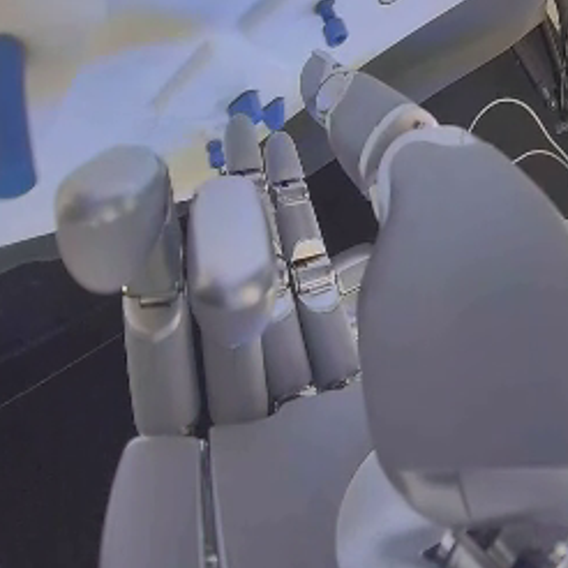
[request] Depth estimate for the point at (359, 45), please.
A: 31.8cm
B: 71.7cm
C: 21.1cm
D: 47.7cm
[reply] C
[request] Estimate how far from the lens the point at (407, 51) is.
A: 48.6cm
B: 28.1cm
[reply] B
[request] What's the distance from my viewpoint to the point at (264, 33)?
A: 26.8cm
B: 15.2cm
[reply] B
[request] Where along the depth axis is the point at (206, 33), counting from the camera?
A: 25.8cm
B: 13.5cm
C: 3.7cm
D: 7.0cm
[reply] B
